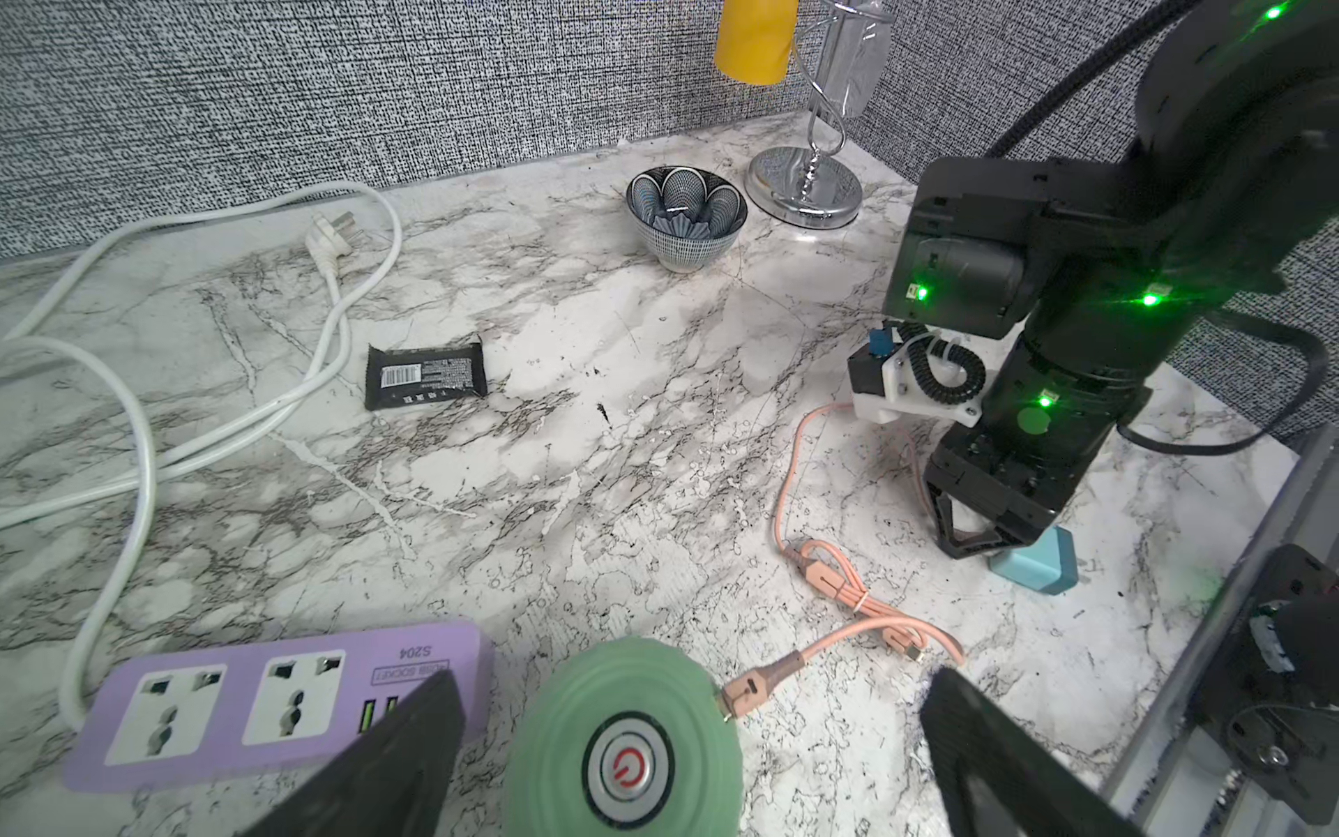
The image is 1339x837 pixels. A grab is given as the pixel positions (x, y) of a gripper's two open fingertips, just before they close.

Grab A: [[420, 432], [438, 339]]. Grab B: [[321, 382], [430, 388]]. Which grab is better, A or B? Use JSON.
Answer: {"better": "A", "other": "finger_hits_object"}

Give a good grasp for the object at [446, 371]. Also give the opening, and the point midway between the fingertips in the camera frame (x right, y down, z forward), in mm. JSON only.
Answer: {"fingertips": [[428, 423], [432, 344]], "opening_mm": 72, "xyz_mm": [-187, -31, 343]}

